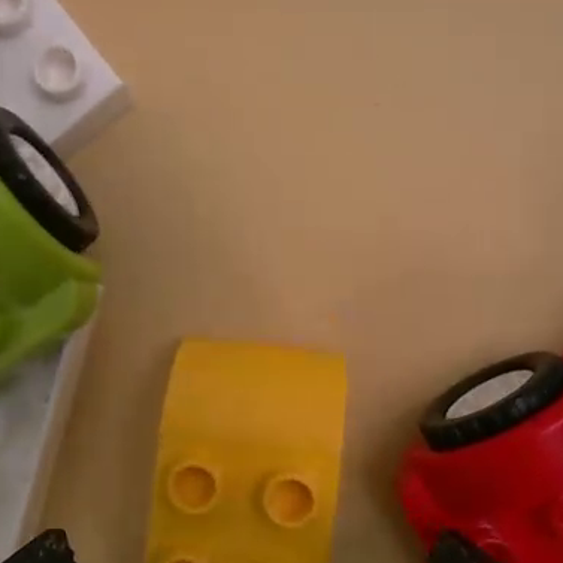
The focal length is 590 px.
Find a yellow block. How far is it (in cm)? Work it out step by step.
Location: (251, 424)
Opposite edges: (154, 493), (333, 514)
Size in the image = sqrt((333 - 154)^2 + (514 - 493)^2) = 180 px
Real size ≈ 3.1 cm
Distance = focal length * real size / size in the image = 590 * 3.1 / 180 = 10.2 cm
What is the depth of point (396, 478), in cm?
11.9
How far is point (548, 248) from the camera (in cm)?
11.4
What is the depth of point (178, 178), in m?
0.119
